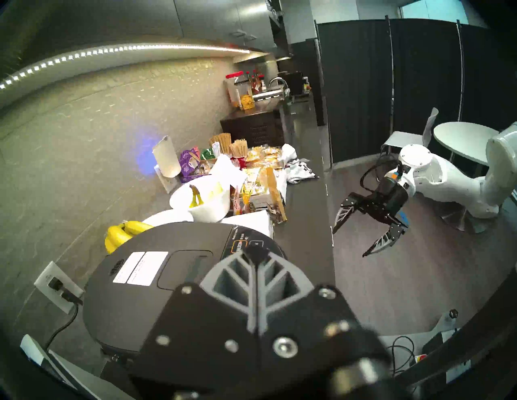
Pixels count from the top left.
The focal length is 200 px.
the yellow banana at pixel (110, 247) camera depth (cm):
44.3
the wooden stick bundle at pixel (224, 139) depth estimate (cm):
111.1
